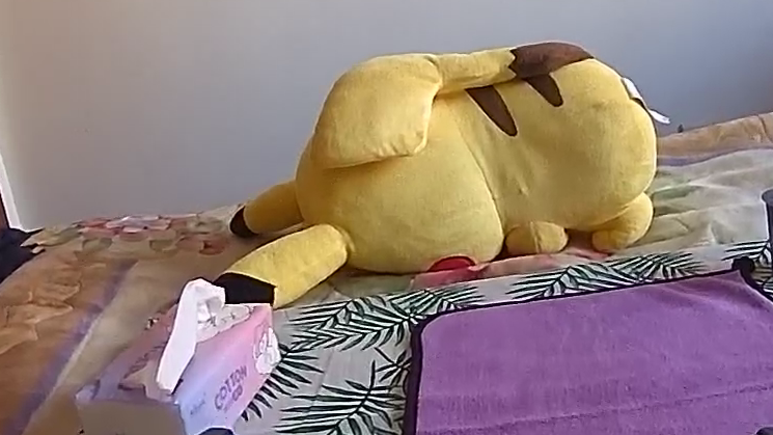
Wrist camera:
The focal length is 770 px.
[request] To place the yellow plush toy at the pink tissue box located at (198, 380), would a person move it down or up in the picture?
A: down
B: up
[reply] A
[request] Which 3D move takes the yellow plush toy located at (471, 181) to the towel located at (628, 380), stated as camera left/right, up/down and forward/back distances?
A: 12 cm to the right, 16 cm up, 28 cm back
B: 12 cm to the left, 16 cm up, 28 cm back
C: 12 cm to the right, 16 cm down, 28 cm back
D: 12 cm to the left, 16 cm down, 28 cm back
[reply] C
[request] Quick check: is the yellow plush toy less than 40 cm wide?
A: Yes
B: No
[reply] A
[request] Across the image, toward the yellow plush toy, which way does the pink tissue box located at (198, 380) need to go? Left or right?
A: left
B: right
[reply] B
[request] The pink tissue box located at (198, 380) is the target. Does the yellow plush toy need to go farther from the camera or closer to it to reach it? Select one.
A: farther
B: closer
[reply] B
